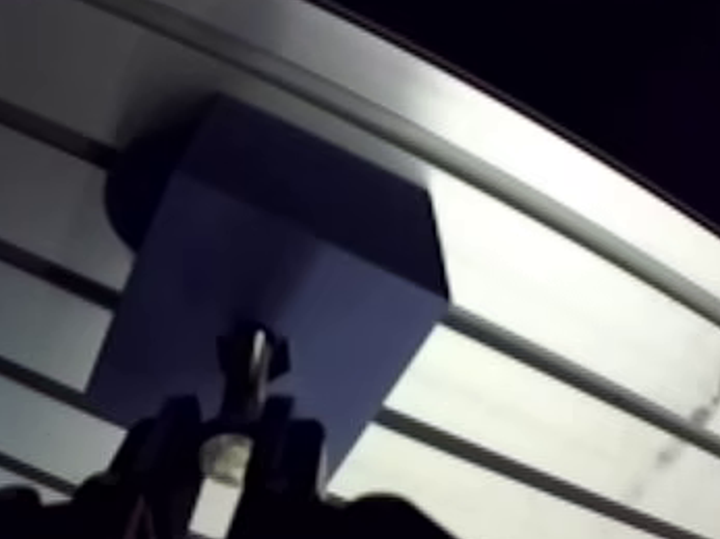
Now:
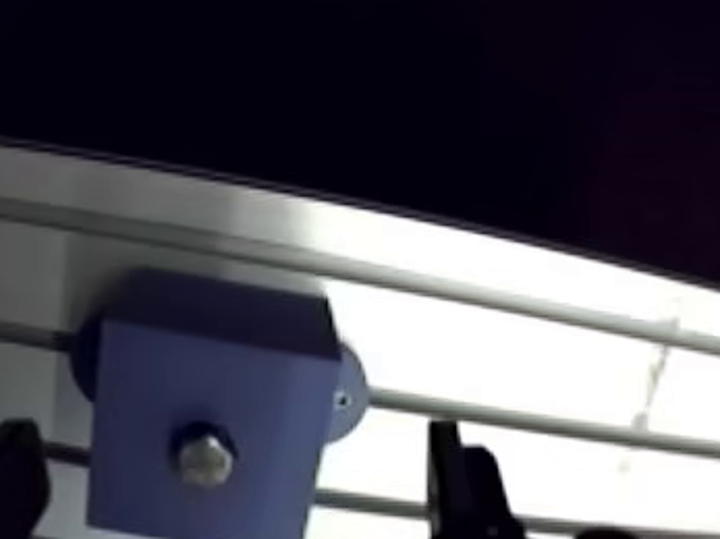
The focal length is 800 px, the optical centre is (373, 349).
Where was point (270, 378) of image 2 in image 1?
[360, 287]
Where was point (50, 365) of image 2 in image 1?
[80, 179]
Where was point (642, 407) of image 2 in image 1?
[707, 402]
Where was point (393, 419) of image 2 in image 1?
[458, 345]
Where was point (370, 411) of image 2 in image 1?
[437, 330]
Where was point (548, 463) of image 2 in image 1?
[593, 430]
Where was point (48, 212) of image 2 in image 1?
out of view
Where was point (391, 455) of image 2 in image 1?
[436, 376]
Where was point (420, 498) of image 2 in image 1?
[449, 429]
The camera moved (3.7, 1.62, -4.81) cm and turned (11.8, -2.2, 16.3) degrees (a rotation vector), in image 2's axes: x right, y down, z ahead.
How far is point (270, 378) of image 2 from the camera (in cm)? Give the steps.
Match in image 1: (360, 287)
Lens distortion: small
With the camera's turn undone = (360, 287) rotated by (-11.8, 2.2, -16.3) degrees = (397, 452)
Parallax in x = 397 - 270 = 127 px
Pixels from centre = 397 - 373 = 24 px
Depth = (focal length * move right - pixels from centre * move ahead) / parallax = (800 * 3.7 - 24 * (-4.81)) / 127 = (2960 - (-115.44)) / 127 = 3075.44 / 127 = 24.2 cm
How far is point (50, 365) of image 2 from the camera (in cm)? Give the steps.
Match in image 1: (80, 179)
Lens distortion: too large to triangulate
Depth by eye: about 30.4 cm
